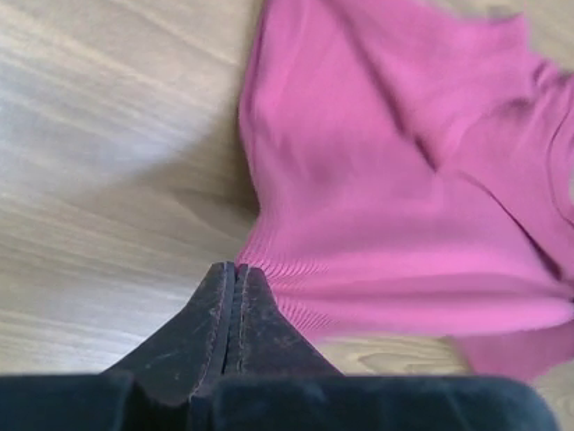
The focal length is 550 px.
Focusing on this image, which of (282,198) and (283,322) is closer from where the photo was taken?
(283,322)

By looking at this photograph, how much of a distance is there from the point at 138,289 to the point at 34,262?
55 millimetres

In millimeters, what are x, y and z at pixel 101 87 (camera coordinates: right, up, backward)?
(-93, 64, -268)

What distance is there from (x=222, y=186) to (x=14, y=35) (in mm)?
129

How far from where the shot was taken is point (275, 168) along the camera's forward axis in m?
0.306

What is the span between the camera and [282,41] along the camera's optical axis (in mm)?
313

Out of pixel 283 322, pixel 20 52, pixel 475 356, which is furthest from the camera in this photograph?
pixel 475 356

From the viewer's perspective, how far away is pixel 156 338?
9.2cm

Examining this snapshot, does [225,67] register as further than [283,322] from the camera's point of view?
Yes

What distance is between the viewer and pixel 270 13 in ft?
1.006

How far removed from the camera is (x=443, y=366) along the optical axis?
1.385ft

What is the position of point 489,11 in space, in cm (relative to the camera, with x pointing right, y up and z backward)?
(15.5, 15.6, -42.4)

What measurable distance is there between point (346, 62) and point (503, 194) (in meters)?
0.173

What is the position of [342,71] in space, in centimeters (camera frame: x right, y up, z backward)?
(3.4, 8.9, -34.1)

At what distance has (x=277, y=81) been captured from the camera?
1.027 feet

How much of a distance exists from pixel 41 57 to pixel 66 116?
0.096 feet

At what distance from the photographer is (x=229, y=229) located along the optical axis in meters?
0.313

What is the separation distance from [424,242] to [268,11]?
0.175m

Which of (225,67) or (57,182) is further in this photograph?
(225,67)

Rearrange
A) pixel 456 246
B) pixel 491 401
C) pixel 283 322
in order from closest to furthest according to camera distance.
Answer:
1. pixel 491 401
2. pixel 283 322
3. pixel 456 246

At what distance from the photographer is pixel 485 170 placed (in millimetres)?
416

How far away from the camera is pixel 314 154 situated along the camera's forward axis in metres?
0.328

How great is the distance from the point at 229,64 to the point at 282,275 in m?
0.122
